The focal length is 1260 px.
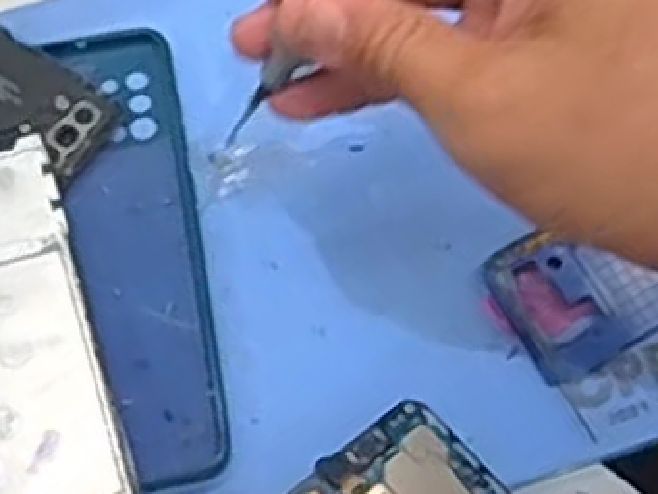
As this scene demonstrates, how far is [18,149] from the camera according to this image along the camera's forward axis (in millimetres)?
425

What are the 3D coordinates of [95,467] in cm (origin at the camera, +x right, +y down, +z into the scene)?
(-7.0, 6.6, 38.3)

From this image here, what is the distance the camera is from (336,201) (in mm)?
427

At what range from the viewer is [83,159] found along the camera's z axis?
0.434 metres

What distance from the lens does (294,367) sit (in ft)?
1.344

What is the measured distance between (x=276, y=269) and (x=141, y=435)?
7.0 centimetres

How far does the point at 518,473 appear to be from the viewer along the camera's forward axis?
386 mm

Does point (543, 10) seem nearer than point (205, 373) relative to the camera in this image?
Yes

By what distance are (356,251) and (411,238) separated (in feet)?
0.063

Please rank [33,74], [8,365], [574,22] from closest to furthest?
[574,22]
[8,365]
[33,74]

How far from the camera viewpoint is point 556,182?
11.38 inches

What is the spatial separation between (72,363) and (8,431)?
0.028 m

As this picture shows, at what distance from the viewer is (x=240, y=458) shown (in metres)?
0.397

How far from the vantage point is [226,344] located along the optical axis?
41.3 cm

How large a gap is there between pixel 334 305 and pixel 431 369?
0.039 meters

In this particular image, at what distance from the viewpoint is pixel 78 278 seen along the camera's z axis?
0.412 meters

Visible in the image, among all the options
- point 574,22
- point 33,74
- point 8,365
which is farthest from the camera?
point 33,74

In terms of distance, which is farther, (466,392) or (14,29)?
(14,29)

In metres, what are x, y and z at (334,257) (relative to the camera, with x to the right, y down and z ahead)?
(0.002, 0.004, 0.421)

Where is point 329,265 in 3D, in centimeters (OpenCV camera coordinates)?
(0.0, 0.6, 42.0)

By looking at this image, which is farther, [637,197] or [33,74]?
[33,74]

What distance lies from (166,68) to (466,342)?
14.4 cm

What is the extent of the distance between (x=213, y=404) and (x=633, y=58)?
188mm
